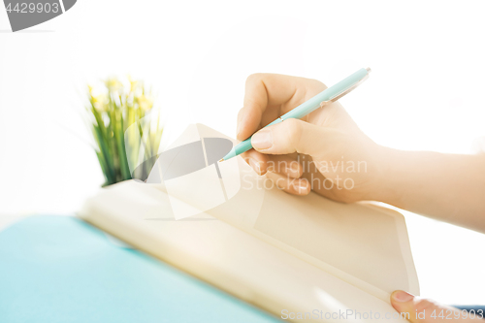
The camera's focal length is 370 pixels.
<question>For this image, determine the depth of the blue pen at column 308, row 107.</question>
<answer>Approx. 28.7cm</answer>
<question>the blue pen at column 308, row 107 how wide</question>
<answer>Approx. 0.9cm</answer>
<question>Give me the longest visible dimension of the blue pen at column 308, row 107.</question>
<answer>Approx. 13.2cm</answer>
